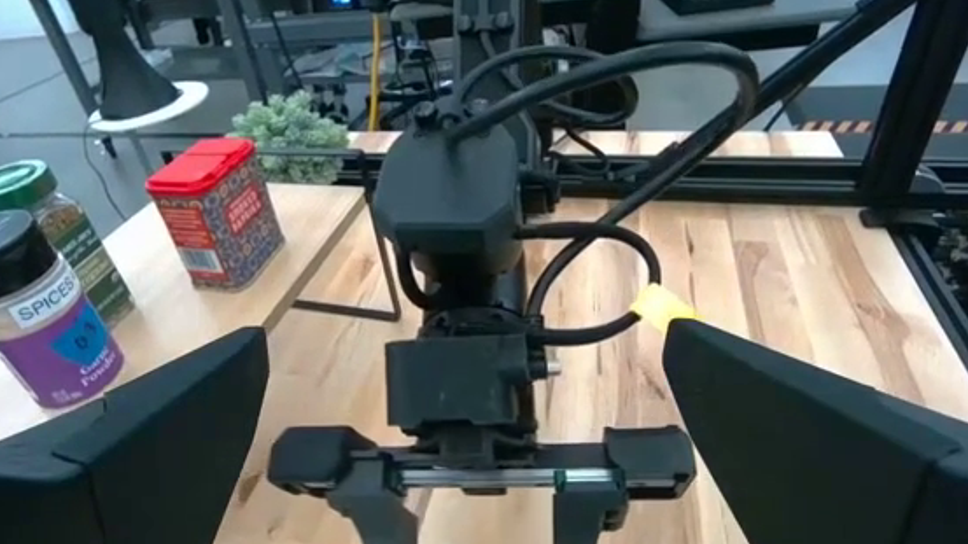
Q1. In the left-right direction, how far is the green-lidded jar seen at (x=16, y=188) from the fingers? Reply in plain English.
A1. That's 0.226 m left.

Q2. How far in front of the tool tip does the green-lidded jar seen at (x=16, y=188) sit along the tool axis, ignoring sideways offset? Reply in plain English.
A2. Something like 0.199 m.

